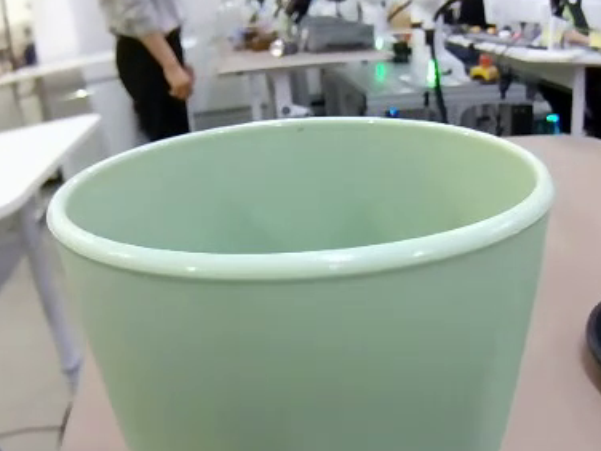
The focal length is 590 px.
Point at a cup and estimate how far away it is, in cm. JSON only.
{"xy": [302, 291], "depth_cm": 5.9}
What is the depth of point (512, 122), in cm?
195.2
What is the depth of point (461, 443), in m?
0.078
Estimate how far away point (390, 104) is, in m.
1.943
